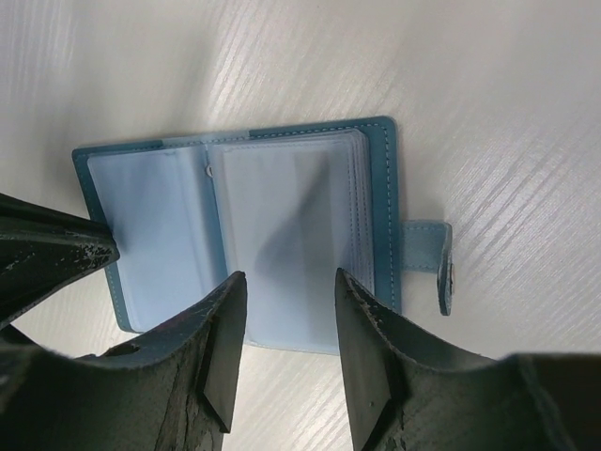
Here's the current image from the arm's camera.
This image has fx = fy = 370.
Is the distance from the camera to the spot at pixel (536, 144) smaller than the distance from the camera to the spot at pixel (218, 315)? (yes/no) No
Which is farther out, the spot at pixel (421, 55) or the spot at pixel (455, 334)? spot at pixel (455, 334)
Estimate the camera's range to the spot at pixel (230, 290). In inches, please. 4.6
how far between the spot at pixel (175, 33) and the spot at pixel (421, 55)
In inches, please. 3.9
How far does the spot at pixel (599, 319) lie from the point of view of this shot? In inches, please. 5.3
